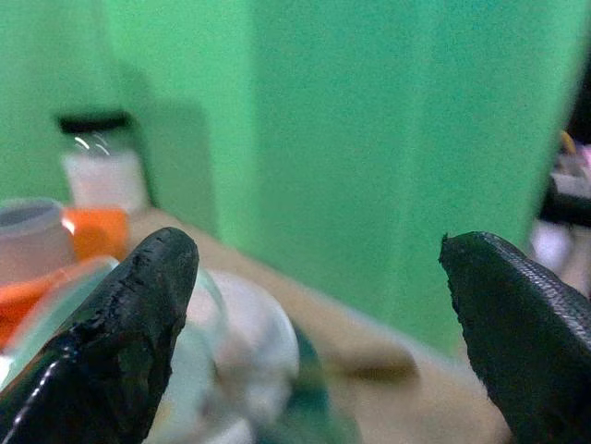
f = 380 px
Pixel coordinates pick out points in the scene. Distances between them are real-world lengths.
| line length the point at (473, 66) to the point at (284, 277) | 10.1 inches |
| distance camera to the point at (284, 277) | 15.1 inches |
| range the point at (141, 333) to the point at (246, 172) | 12.8 inches |
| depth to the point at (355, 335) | 12.5 inches |
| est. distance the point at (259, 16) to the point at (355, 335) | 11.2 inches |
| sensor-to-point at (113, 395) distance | 2.4 inches |
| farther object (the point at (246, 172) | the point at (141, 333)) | the point at (246, 172) |
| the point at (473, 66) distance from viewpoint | 8.0 inches |
